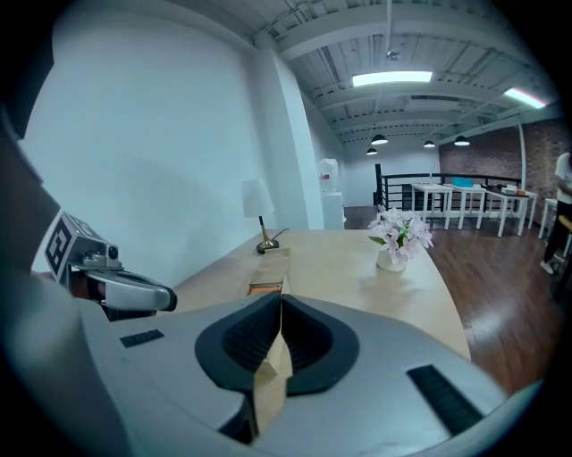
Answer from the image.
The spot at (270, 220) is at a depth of 1165 mm.
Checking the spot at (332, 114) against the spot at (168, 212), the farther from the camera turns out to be the spot at (332, 114).
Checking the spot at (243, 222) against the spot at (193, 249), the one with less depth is the spot at (193, 249).
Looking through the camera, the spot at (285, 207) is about 1282 mm away.
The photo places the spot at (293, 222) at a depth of 1298 mm.
